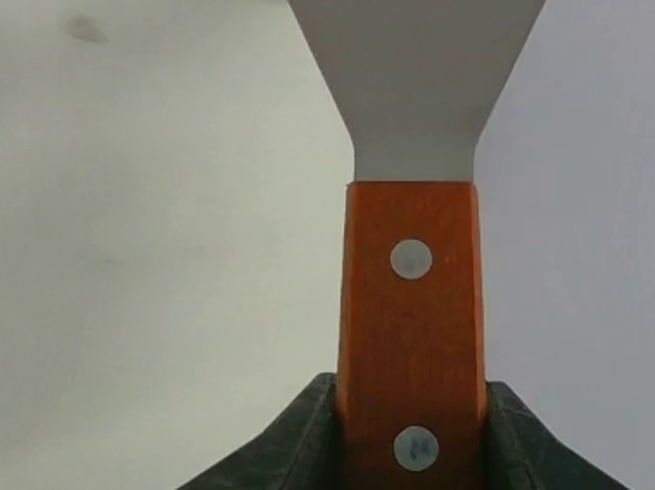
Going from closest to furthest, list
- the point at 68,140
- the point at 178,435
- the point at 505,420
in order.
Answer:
the point at 505,420 → the point at 68,140 → the point at 178,435

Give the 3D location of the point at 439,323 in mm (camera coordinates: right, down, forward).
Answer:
(18, 12, 116)

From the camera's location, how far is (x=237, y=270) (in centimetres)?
34.6

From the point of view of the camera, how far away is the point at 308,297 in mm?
380

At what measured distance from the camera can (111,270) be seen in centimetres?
30.4

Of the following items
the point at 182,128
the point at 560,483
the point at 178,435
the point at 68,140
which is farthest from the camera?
the point at 178,435

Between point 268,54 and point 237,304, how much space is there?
0.11 m

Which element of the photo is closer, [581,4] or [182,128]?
[182,128]

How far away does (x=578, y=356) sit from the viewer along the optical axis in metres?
0.41

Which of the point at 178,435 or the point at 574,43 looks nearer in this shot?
the point at 178,435

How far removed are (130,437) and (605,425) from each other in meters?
0.25

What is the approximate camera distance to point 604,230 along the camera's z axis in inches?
15.15

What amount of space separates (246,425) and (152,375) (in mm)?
64

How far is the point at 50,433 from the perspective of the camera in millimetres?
300

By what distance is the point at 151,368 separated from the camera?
0.33m

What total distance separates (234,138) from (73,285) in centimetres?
9.0

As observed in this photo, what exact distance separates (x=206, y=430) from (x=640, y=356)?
224 mm

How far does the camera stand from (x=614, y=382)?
390mm

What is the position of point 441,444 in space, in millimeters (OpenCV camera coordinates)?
(17, 30, 110)

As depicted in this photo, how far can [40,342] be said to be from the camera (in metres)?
0.29

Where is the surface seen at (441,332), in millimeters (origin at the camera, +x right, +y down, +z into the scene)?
(18, 14, 116)

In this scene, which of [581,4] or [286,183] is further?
[581,4]

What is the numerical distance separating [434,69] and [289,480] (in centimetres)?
8.2
